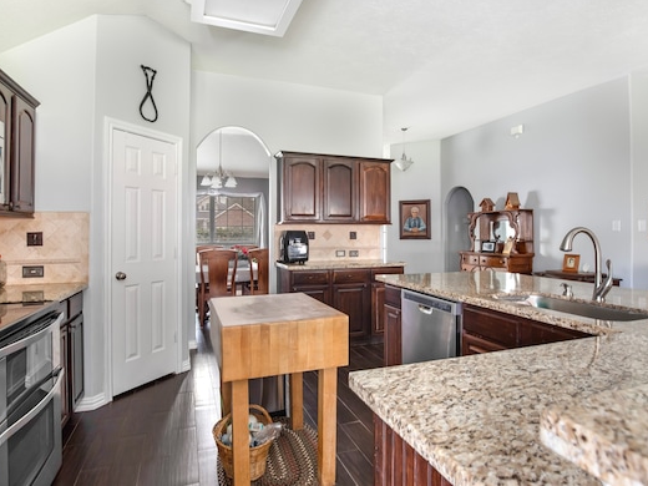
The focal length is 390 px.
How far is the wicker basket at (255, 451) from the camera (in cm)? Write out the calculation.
Endpoints: (249, 404), (249, 481)
Physical size ≈ 36.4 cm
Apparent size = 481 - 404 = 77 px
Depth = focal length × physical size / apparent size = 390 × 36.4 / 77 = 184.4 cm
